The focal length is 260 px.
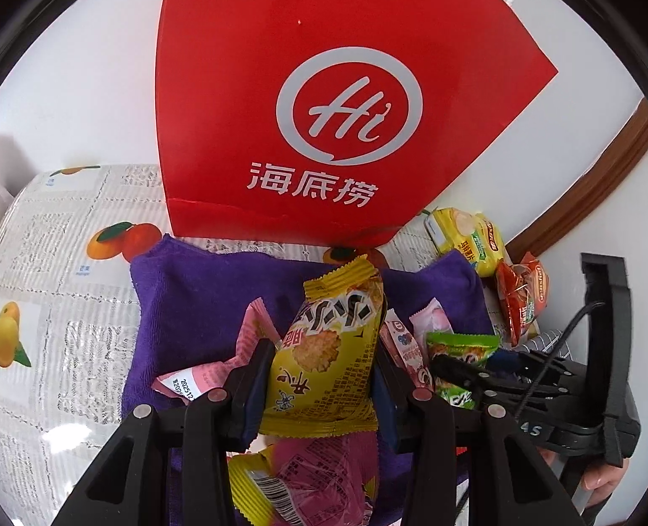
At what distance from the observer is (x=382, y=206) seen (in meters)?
0.211

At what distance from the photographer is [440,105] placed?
12.3 centimetres

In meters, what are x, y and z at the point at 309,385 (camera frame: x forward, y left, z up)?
(0.088, 0.005, -0.045)

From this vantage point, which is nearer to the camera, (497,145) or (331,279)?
(331,279)

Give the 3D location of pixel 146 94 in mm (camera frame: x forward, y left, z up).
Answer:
(174, 179, 178)

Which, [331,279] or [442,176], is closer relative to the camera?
[331,279]

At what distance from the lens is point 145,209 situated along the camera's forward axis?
8.54 inches

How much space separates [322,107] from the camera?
0.406ft

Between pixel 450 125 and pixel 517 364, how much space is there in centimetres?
19.5

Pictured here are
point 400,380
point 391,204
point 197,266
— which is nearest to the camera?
point 400,380

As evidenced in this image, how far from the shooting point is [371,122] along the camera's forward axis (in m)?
0.135

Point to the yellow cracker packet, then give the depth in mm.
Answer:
(327,350), 89 mm

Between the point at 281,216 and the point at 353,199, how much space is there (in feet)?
0.197

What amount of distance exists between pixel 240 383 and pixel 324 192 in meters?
0.149

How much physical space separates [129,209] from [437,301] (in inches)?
13.43

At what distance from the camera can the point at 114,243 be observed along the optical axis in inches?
7.23

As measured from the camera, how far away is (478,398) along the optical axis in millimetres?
120

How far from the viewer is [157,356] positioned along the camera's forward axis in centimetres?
12.6
